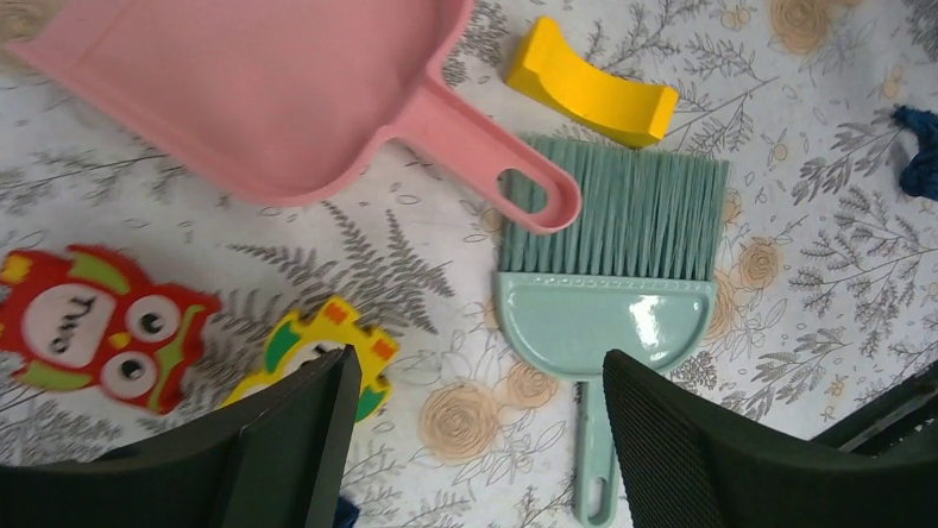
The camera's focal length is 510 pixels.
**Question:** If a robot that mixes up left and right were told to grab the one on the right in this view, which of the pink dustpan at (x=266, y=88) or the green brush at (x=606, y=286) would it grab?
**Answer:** The pink dustpan.

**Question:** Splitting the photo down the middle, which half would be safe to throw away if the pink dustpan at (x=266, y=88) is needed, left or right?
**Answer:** Right.

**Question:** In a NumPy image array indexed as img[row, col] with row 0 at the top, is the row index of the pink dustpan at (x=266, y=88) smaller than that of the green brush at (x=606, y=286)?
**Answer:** Yes.

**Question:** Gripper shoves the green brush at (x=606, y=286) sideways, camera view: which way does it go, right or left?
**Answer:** Right.

